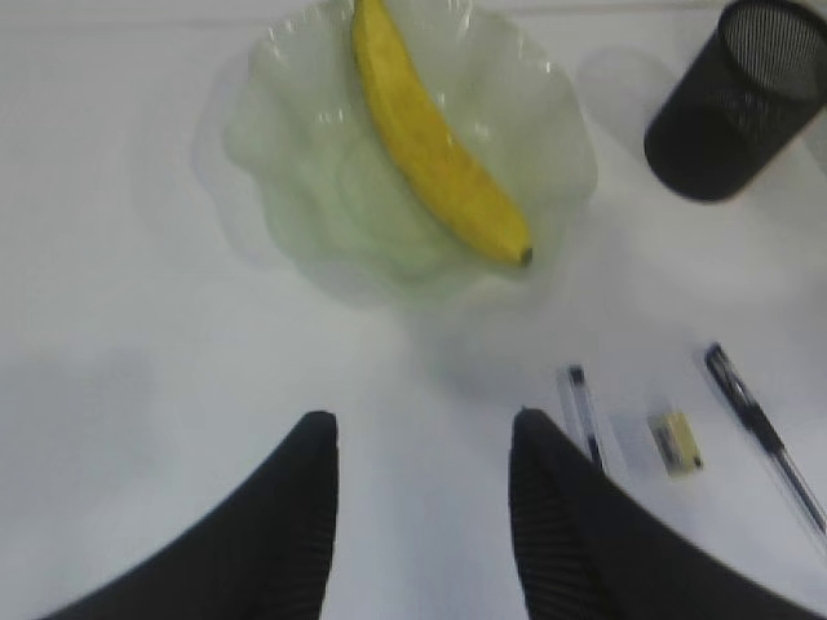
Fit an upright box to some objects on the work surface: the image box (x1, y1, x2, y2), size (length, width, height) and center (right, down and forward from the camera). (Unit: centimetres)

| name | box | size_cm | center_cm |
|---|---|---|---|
| small yellow block | [649, 411, 703, 475] | [3.4, 1.3, 2.2] | [14.8, 7.6, 36.8] |

